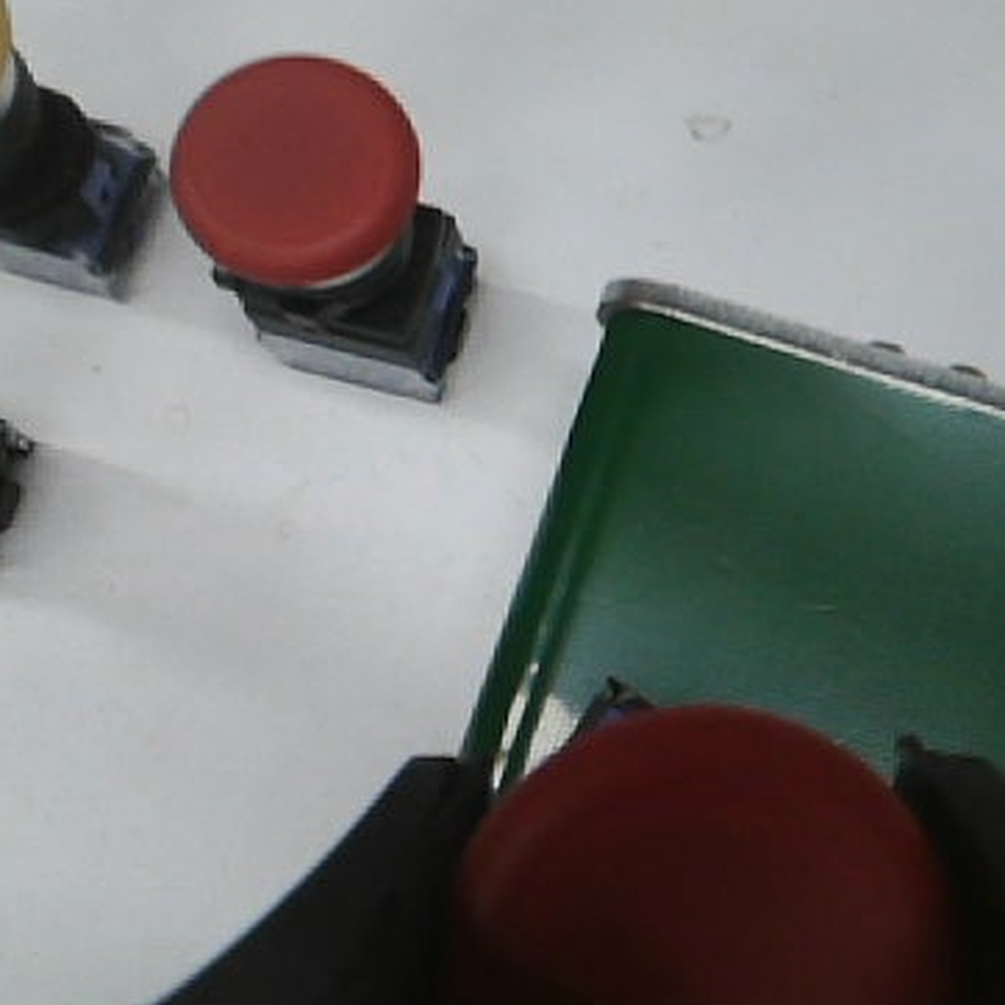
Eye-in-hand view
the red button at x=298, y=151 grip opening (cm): 3.7
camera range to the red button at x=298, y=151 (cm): 21.0
